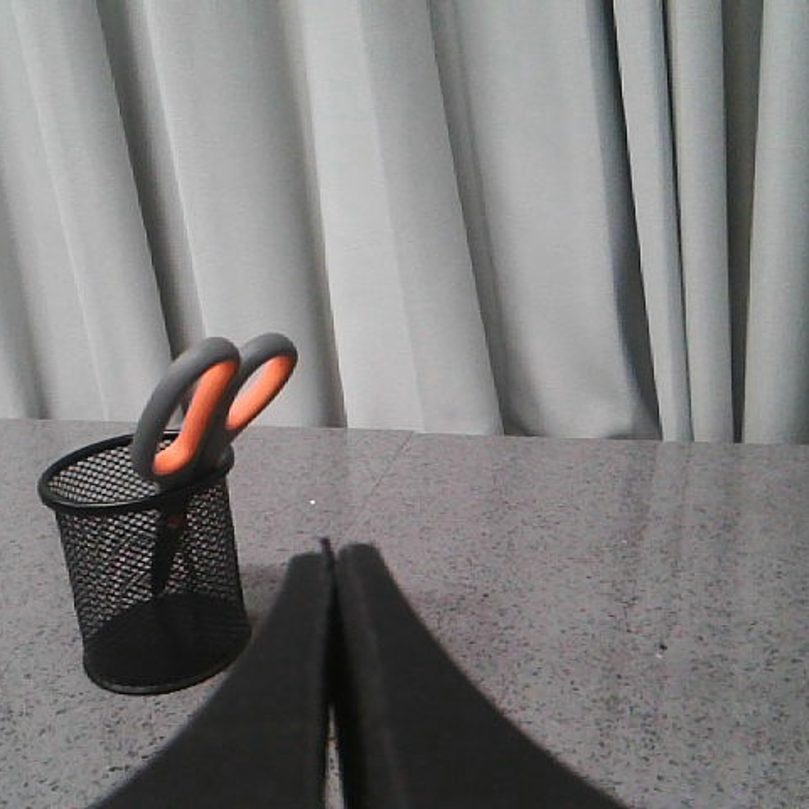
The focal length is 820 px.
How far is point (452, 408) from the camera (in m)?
0.654
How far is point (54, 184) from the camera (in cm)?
68.5
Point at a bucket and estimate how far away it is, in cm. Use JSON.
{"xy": [149, 565], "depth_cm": 35.8}
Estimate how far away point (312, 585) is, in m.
0.099
